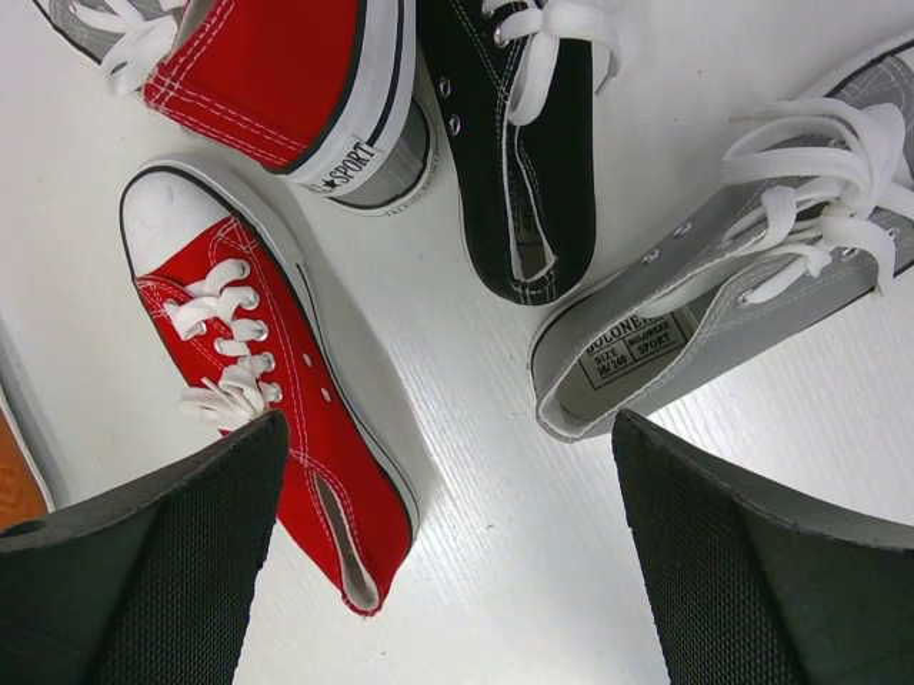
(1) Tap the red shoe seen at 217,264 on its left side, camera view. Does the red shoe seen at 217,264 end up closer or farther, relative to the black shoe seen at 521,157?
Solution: closer
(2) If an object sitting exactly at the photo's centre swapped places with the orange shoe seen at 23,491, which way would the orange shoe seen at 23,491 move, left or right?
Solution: right
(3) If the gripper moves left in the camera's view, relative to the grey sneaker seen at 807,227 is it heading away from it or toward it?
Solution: away from it
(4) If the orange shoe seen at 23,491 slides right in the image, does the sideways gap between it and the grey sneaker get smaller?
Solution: yes
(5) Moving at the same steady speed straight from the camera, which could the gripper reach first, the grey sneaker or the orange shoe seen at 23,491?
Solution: the grey sneaker
